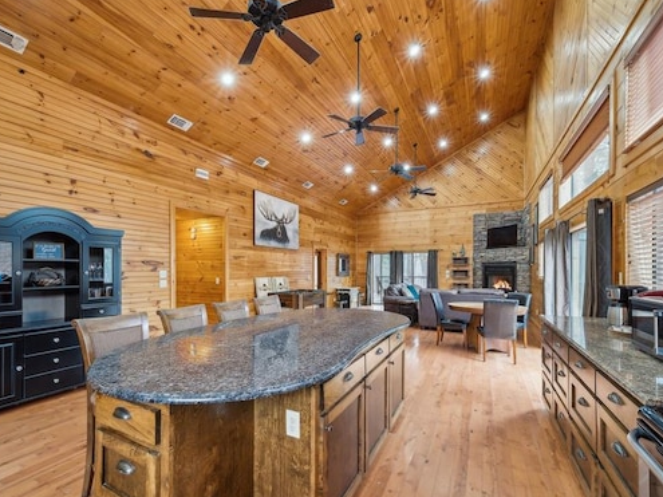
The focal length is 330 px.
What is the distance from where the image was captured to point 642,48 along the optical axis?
2.69 metres

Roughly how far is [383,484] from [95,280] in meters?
3.81

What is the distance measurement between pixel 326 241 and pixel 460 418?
7071mm

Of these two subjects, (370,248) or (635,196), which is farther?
(370,248)

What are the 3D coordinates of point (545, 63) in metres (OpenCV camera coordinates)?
(3.93, -3.38, 6.25)

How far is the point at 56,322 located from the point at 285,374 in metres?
3.46

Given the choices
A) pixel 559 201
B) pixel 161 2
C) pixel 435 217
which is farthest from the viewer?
pixel 435 217

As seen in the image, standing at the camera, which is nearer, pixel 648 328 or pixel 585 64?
pixel 648 328

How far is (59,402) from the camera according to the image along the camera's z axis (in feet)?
10.5

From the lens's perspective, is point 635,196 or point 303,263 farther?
point 303,263

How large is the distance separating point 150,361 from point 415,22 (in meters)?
5.19

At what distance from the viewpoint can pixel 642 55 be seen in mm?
2718

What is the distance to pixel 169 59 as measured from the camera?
385cm

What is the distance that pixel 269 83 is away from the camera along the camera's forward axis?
474 centimetres

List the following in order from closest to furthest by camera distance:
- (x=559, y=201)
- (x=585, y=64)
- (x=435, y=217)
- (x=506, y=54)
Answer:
(x=585, y=64), (x=559, y=201), (x=506, y=54), (x=435, y=217)

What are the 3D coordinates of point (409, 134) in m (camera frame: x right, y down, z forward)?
(1.81, -2.66, 7.85)

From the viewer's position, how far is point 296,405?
1.42m

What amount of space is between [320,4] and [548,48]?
18.1 ft

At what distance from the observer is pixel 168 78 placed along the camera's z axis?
160 inches

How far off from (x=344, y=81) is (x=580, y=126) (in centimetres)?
321

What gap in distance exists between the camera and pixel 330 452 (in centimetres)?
155

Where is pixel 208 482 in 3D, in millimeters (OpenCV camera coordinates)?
(-513, 975, 1315)

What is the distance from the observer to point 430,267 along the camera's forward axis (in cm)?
1032
